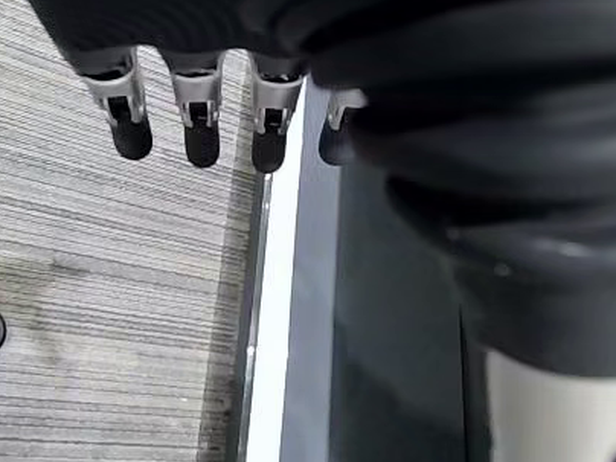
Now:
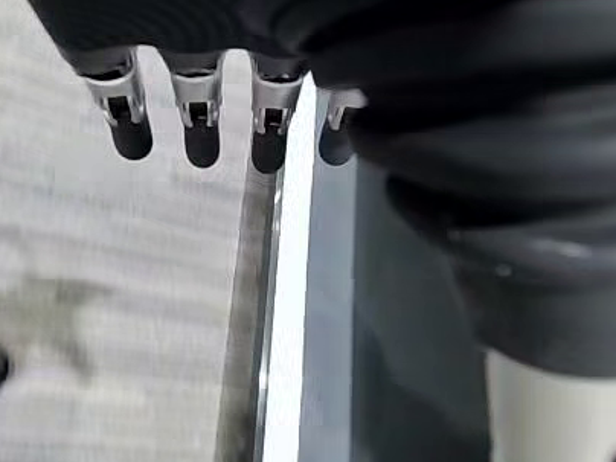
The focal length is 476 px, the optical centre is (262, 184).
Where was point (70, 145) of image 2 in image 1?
[63, 120]
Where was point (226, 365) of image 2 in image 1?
[213, 331]
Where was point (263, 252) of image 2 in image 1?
[248, 226]
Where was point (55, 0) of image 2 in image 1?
on the gripper
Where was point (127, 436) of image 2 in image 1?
[119, 398]
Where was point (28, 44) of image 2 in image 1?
[19, 19]
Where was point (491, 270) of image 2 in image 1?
on the gripper
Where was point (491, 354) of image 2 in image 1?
on the gripper
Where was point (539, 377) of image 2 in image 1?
on the gripper
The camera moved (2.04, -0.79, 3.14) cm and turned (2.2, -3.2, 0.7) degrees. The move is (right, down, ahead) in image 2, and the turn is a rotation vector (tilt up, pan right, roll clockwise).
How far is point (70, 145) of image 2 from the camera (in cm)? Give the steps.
In image 1: (63, 120)
Lens distortion: small
With the camera's turn undone = (63, 120) rotated by (-2.2, 3.2, -0.7) degrees = (94, 142)
Disparity in x = 94 - 70 = 24 px
Pixels from centre = 94 - 262 = -168 px
Depth = (focal length * move right - pixels from centre * move ahead) / disparity = (476 * 2.04 - (-168) * 3.14) / 24 = (971.04 - (-527.52)) / 24 = 1498.56 / 24 = 62.4 cm
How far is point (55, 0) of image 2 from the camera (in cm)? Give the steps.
In image 1: it moves with the camera, so can't triangulate
Depth ~ 8.6 cm
